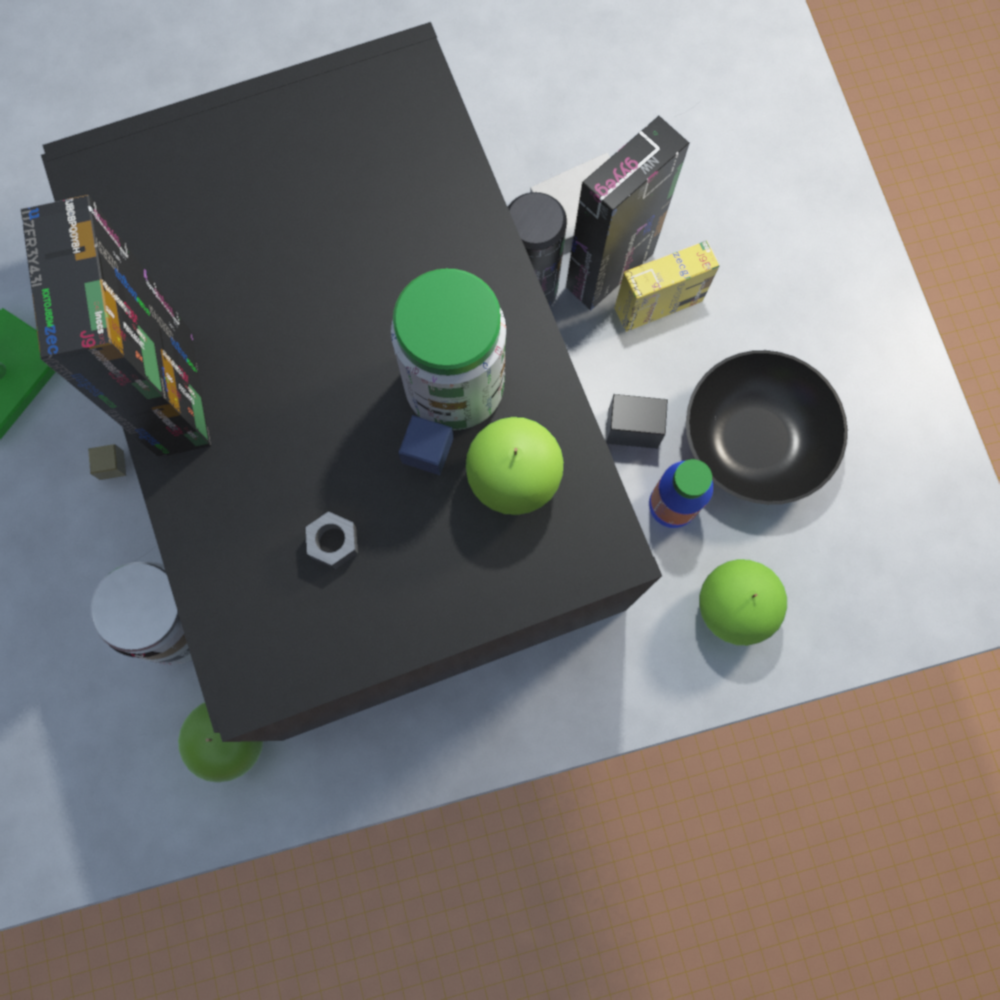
the bottle seen at x=681, y=493 distance from lens (m)	0.807
measured depth of the block seen at x=426, y=445 (m)	0.676
range to the cube seen at x=107, y=462 (m)	0.877
depth separation the spot at x=253, y=394 to the spot at x=709, y=854 (m)	0.828
nearer to lens (the spot at x=676, y=199 / the spot at x=222, y=687)	spot at x=222, y=687
proximity winner the spot at x=256, y=413 vs the spot at x=144, y=541	spot at x=256, y=413
